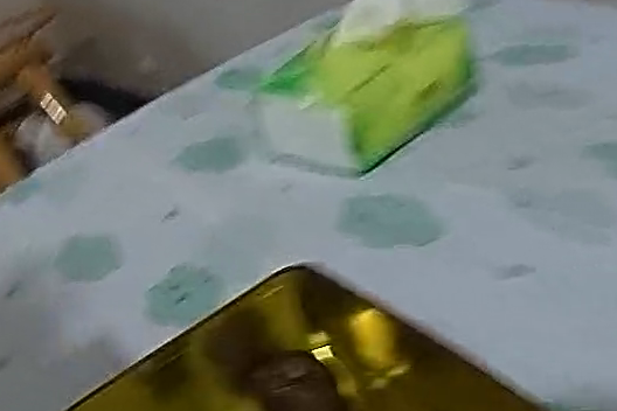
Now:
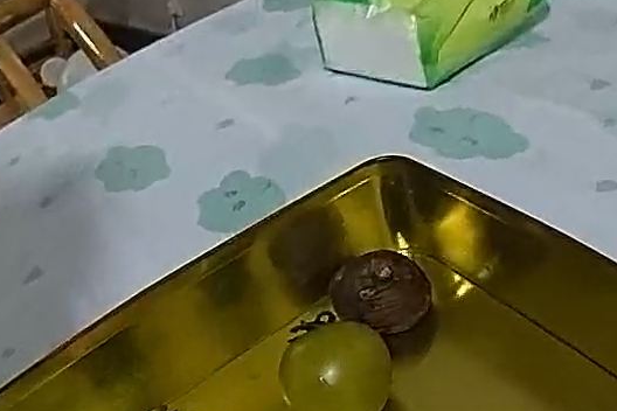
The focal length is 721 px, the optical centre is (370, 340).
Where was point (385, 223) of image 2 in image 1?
[300, 325]
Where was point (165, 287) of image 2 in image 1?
[114, 386]
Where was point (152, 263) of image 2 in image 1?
[104, 359]
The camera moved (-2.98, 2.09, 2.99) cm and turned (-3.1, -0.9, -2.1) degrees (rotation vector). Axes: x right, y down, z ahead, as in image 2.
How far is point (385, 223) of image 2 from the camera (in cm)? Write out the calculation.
In image 1: (300, 325)
Lens distortion: small
Without the rotation = (300, 325) rotated by (3.1, 0.9, 2.1) degrees = (313, 284)
Shift in x = 313 − 385 = -72 px
Pixels from centre = 313 − 370 = -57 px
Depth = (focal length × move right − pixels from centre × move ahead) ÷ shift = (721 × (-2.98) − (-57) × 2.99) ÷ (-72) = (-2148.58 − (-170.43)) ÷ (-72) = -1978.15 ÷ (-72) = 27.5 cm
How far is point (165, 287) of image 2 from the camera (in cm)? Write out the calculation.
In image 1: (114, 386)
Lens distortion: too large to triangulate
Depth ≈ 23.9 cm
